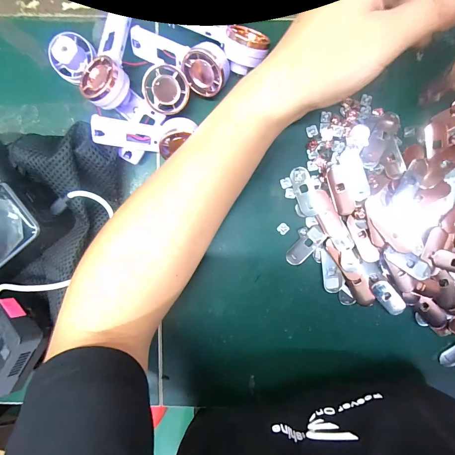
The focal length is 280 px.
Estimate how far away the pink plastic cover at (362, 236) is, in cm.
27.5
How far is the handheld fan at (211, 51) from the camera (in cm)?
25.3
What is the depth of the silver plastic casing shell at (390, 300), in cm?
28.6
